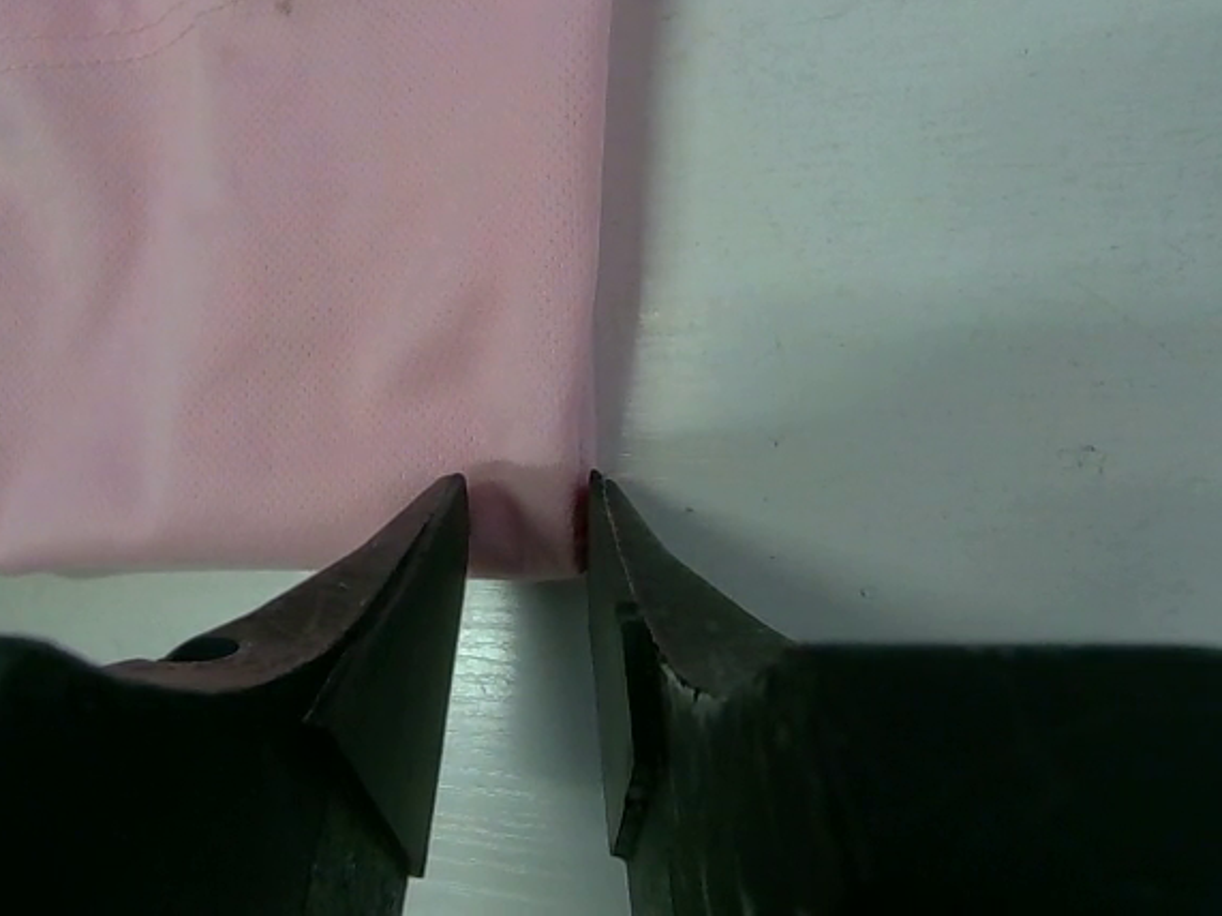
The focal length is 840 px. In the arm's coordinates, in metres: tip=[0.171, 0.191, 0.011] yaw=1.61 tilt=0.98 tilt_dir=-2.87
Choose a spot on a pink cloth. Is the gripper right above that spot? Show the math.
Pink cloth: at (225, 172)
Where the gripper would land: (524, 502)
Offset right in the image ~ -0.068 m
Offset up in the image ~ 0.068 m
Image right, in the arm's axes = (cos(yaw), sin(yaw)) = (cos(1.61), sin(1.61)) = (-0.039, 0.999)
Image up, in the arm's axes = (-sin(yaw), cos(yaw)) = (-0.999, -0.039)
Move = offset right * image right + offset up * image up = -0.068 * (-0.039, 0.999) + 0.068 * (-0.999, -0.039) = (-0.065, -0.071) m
Goal = tip + move = (0.171, 0.191) + (-0.065, -0.071) = (0.106, 0.120) m
Distance to move = sqrt((-0.065)**2 + (-0.071)**2) = 0.096 m
Lined up (within 0.02 m)? 0.096 >= 0.02, so no
